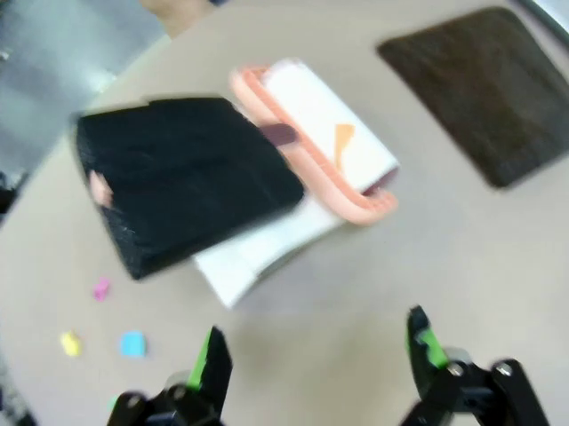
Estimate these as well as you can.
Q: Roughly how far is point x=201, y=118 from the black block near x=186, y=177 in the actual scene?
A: 3.9 cm
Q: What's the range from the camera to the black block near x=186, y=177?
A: 12.4 cm
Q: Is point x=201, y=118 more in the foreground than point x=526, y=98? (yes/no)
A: yes
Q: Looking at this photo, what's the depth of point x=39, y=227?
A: 28.7 cm
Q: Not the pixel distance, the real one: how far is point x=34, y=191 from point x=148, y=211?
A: 31.2 cm
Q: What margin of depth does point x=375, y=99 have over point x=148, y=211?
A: 14.4 cm
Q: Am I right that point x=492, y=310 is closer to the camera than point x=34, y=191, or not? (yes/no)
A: yes
